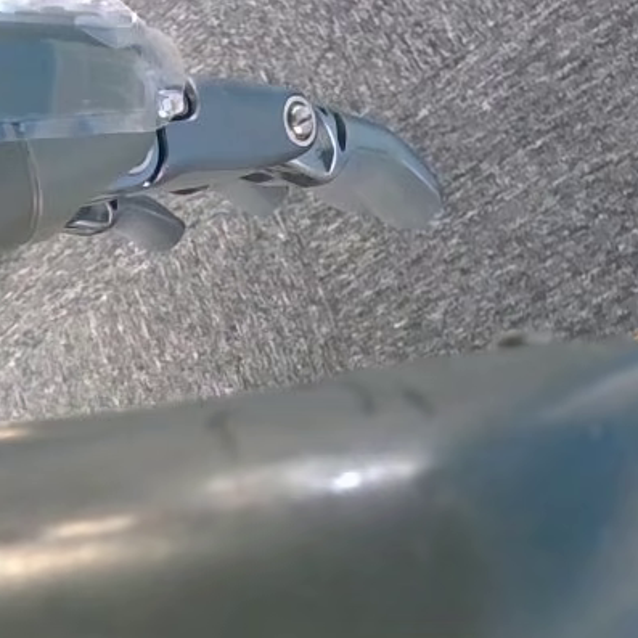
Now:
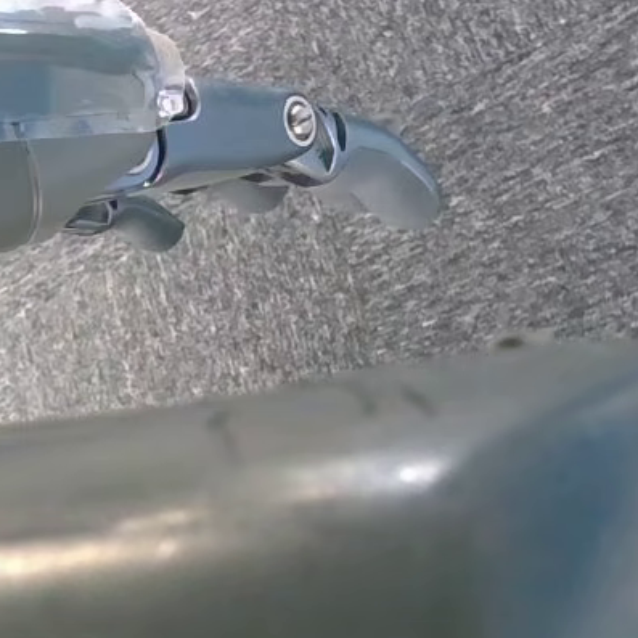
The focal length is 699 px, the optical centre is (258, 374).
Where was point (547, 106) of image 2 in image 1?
[487, 104]
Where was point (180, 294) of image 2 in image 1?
[161, 326]
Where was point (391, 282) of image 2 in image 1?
[360, 289]
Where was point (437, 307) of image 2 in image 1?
[406, 308]
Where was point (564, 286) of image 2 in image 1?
[525, 273]
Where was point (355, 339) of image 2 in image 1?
[332, 349]
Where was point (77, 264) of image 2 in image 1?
[60, 309]
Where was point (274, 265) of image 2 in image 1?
[247, 287]
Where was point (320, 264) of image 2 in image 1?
[290, 280]
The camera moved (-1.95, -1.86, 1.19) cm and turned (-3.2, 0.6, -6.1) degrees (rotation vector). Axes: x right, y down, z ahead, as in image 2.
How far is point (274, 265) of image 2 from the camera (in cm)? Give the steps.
Same point in image 1: (247, 287)
Lens distortion: small
Without the rotation = (247, 287) rotated by (3.2, -0.6, 6.1) degrees = (251, 246)
Shift in x = 251 - 274 = -23 px
Pixels from centre = 251 - 258 = -7 px
Depth = (focal length * move right - pixels from centre * move ahead) / shift = (699 * (-1.95) - (-7) * 1.19) / (-23) = (-1363.05 - (-8.33)) / (-23) = -1354.72 / (-23) = 58.9 cm
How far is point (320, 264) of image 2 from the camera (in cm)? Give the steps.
Same point in image 1: (290, 280)
Lens distortion: small
Without the rotation = (290, 280) rotated by (3.2, -0.6, 6.1) degrees = (295, 244)
Shift in x = 295 - 320 = -25 px
Pixels from centre = 295 - 258 = 37 px
Depth = (focal length * move right - pixels from centre * move ahead) / shift = (699 * (-1.95) - 37 * 1.19) / (-25) = (-1363.05 - 44.03) / (-25) = -1407.08 / (-25) = 56.3 cm
